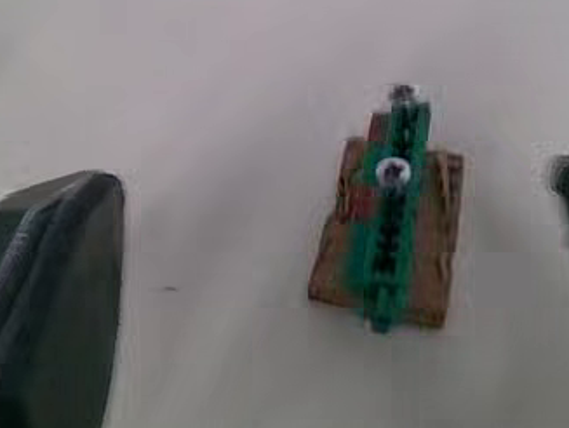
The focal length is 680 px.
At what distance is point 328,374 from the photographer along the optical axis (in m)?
0.123

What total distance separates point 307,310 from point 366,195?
0.024 m

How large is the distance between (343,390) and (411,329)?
1.7 centimetres

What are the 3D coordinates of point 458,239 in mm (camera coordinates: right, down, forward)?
(34, 5, 136)

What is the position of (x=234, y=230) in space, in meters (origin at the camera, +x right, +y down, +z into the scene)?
(-0.010, 0.003, 0.139)

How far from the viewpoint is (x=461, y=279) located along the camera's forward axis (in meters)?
0.131

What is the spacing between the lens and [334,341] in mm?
126

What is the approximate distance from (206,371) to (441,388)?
1.61 inches

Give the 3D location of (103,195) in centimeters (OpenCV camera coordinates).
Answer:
(-2.2, -0.2, 8.3)

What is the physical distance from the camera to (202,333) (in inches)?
5.01

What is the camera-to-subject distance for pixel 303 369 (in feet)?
0.406

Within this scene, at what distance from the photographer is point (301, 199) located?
0.143 metres

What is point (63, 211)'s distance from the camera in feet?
0.241

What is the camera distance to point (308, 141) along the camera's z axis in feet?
0.494

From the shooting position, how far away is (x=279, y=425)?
11.8 cm

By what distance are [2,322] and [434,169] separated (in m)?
0.094
